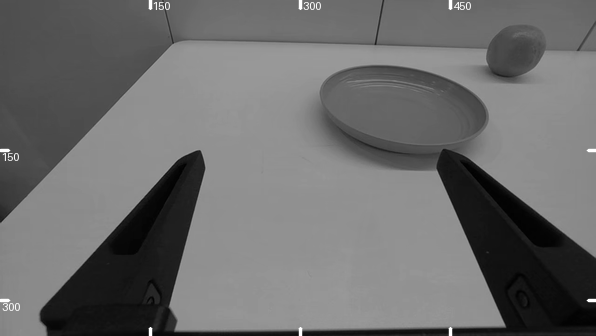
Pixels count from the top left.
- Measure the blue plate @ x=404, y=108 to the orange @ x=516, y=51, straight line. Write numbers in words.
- twenty-two centimetres
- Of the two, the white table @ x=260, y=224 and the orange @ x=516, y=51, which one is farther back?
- the orange
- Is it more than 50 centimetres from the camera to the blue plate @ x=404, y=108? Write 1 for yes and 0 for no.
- 0
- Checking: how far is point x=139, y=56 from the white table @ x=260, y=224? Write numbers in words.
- fifty-five centimetres
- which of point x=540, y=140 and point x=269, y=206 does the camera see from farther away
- point x=540, y=140
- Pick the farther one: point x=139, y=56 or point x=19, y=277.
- point x=139, y=56
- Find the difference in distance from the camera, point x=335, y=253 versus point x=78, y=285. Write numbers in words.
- seventeen centimetres
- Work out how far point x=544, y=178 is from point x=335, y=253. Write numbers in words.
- twenty-four centimetres
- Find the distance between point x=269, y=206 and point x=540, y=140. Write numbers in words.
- thirty-four centimetres
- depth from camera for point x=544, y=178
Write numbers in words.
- thirty-one centimetres
